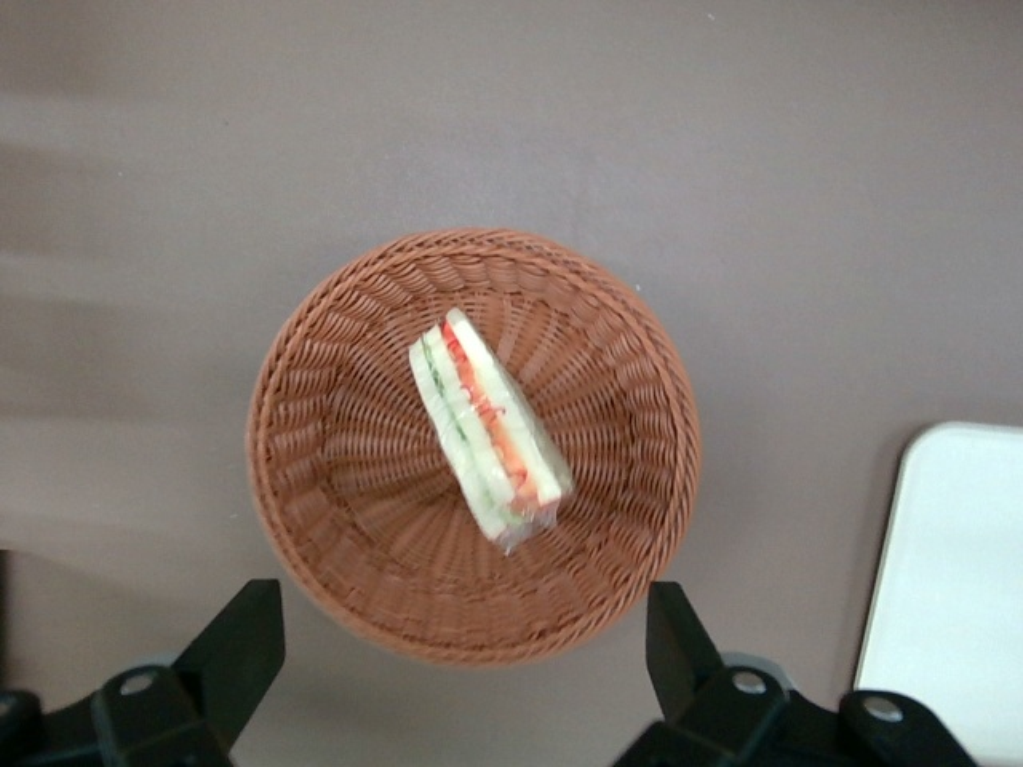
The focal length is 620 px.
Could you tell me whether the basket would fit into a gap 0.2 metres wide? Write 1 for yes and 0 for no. 0
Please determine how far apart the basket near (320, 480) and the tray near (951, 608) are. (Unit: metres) The distance is about 0.485 metres.
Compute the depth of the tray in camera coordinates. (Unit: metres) 0.472 metres from the camera.
